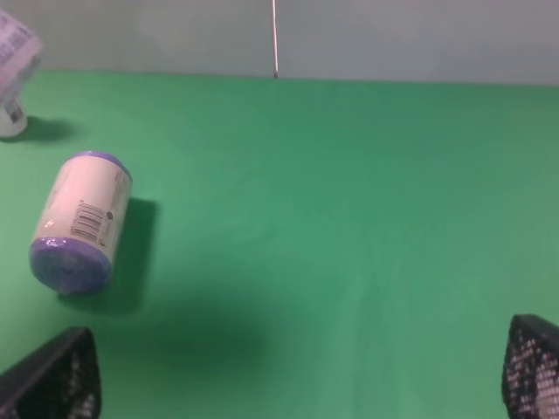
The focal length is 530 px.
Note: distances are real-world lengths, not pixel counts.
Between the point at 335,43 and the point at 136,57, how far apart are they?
0.798 feet

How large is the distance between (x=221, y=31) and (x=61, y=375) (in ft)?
1.873

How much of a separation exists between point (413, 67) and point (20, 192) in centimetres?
45.9

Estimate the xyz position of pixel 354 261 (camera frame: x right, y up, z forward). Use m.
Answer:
(0.064, -0.044, 0.466)

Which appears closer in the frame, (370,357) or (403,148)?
(370,357)

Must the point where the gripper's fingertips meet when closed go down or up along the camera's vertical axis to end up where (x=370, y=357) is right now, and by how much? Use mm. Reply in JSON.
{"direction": "down", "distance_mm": 80}

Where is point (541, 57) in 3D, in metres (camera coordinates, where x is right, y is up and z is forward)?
(0.304, 0.180, 0.629)

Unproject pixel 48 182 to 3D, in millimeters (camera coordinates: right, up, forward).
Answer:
(-231, 28, 534)

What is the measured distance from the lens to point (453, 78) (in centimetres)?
65.6

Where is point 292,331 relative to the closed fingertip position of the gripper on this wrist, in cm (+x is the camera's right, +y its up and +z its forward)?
(0.6, -6.4, 29.6)

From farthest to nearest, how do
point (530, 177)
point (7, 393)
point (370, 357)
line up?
point (530, 177) → point (370, 357) → point (7, 393)

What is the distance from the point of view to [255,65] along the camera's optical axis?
65.7cm

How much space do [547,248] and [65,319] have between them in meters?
0.415

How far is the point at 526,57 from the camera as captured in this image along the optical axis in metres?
0.630

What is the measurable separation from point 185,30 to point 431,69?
0.976 ft

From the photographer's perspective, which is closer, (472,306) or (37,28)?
(472,306)

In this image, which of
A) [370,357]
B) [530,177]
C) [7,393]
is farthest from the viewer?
[530,177]

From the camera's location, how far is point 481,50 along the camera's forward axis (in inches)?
24.65

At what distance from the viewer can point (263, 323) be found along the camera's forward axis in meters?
0.421

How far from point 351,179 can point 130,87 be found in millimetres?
301

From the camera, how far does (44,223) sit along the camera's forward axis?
415 mm

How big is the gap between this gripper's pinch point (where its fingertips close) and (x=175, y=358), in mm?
303

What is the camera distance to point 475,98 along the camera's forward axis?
2.097ft

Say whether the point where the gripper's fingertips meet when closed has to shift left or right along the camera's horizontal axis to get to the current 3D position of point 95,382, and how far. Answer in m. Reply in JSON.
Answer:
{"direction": "left", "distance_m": 0.043}

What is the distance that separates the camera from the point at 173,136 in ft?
1.924

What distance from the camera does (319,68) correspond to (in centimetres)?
65.4

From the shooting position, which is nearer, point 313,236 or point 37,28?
point 313,236
